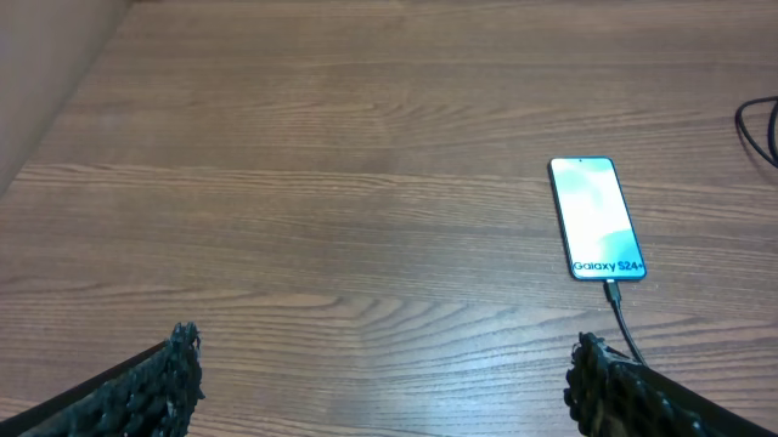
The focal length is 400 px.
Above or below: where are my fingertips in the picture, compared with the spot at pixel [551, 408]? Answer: above
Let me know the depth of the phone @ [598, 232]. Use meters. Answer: 0.431
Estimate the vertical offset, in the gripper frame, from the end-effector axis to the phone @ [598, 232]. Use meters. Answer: down 0.131
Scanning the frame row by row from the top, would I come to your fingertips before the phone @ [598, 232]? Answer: no
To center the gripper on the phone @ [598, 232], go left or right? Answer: right
